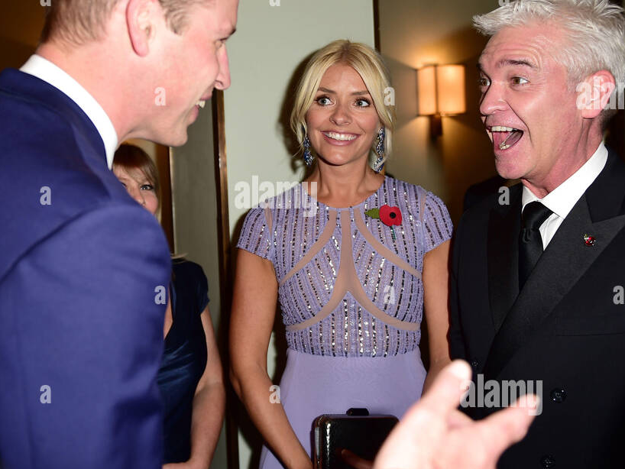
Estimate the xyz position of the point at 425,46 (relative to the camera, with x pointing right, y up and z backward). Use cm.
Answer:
(70, 117, -436)

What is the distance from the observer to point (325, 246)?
170 centimetres

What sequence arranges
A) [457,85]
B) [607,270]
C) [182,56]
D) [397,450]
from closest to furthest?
[397,450] < [182,56] < [607,270] < [457,85]

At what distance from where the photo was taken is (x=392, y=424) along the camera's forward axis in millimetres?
1097

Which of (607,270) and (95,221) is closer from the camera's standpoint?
(95,221)

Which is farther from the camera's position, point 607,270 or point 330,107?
point 330,107

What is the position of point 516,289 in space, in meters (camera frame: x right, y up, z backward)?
(0.36, -0.10, -1.24)

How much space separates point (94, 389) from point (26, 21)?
3029 millimetres

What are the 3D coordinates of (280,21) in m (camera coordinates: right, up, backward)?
(-0.09, 0.57, -1.85)

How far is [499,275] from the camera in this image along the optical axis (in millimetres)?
1271

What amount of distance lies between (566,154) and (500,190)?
0.19 metres

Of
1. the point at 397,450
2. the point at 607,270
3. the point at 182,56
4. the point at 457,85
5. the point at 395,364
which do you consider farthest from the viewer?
the point at 457,85

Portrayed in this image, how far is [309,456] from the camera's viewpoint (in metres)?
1.62

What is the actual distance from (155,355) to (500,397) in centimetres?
76

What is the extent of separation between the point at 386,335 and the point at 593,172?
0.64m

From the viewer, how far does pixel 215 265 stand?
77.6 inches

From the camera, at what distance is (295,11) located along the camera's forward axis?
1862 millimetres

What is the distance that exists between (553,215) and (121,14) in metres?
0.83

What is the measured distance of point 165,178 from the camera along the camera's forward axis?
350 centimetres

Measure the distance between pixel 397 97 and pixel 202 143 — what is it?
2.50m

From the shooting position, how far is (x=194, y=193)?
2.11 metres

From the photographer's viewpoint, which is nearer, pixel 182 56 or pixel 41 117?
pixel 41 117

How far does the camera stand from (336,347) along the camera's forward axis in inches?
66.2
